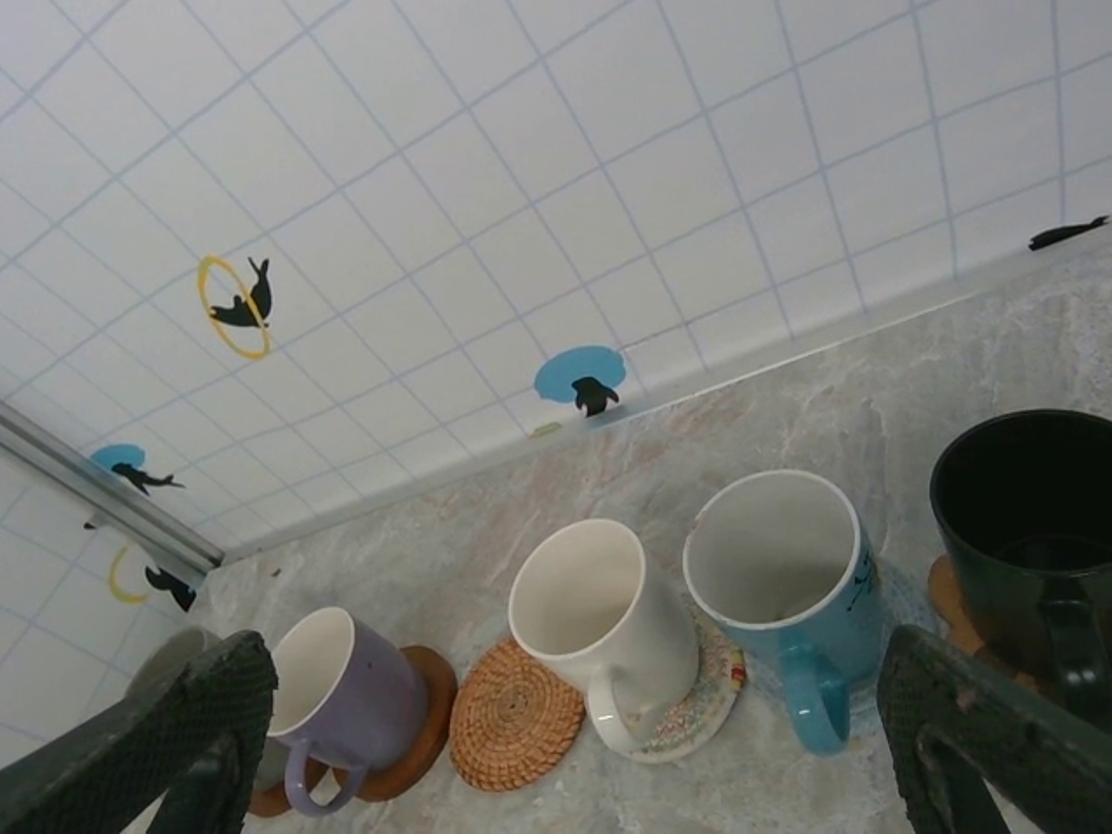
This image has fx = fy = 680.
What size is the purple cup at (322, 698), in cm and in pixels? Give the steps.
Physical size ≈ 11.0 cm
Opposite edges: (279, 645), (379, 769)
Size in the image = √((379 − 279)² + (769 − 645)²) = 159 px
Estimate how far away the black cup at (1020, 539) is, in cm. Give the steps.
Physical size ≈ 11.7 cm
Opposite edges: (1020, 412), (1020, 668)
Size in the image = 668 − 412 = 256 px
Depth = focal length × physical size / size in the image = 680 × 11.7 / 256 = 31.1 cm
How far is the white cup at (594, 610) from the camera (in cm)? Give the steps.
Physical size ≈ 11.6 cm
Opposite edges: (538, 545), (675, 703)
Size in the image = √((675 − 538)² + (703 − 545)²) = 209 px
Depth = focal length × physical size / size in the image = 680 × 11.6 / 209 = 37.7 cm
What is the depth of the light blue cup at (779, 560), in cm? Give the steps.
Physical size ≈ 11.6 cm
Opposite edges: (726, 489), (867, 677)
Size in the image = √((867 − 726)² + (677 − 489)²) = 235 px
Depth = focal length × physical size / size in the image = 680 × 11.6 / 235 = 33.6 cm
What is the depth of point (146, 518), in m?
0.810
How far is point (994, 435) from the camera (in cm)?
29.7
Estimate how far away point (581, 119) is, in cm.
47.3
